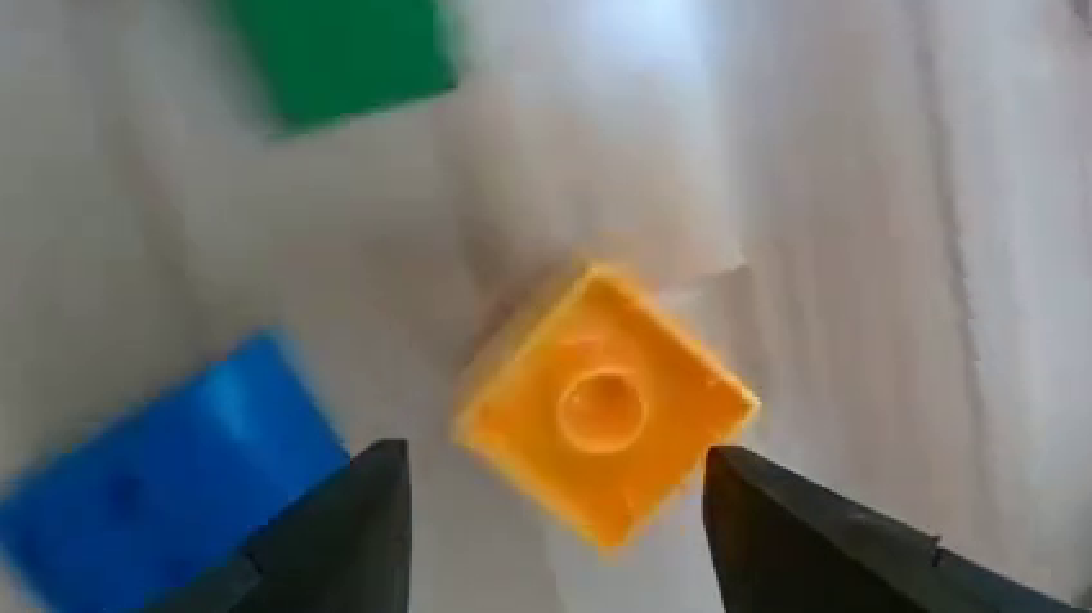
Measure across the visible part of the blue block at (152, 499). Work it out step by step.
Physical size ≈ 5.1 cm
Endpoints: (22, 576), (315, 404)
Size in pixels = √((315 − 22)² + (576 − 404)²) = 340 px
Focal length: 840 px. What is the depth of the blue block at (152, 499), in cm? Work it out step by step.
Depth = focal length × physical size ÷ size in pixels = 840 × 5.1 ÷ 340 = 12.6 cm
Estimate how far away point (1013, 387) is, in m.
0.14
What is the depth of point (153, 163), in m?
0.13
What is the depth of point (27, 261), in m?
0.13
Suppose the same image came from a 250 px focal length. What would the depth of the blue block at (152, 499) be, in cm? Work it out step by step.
Depth = focal length × physical size ÷ size in pixels = 250 × 5.1 ÷ 340 = 3.8 cm
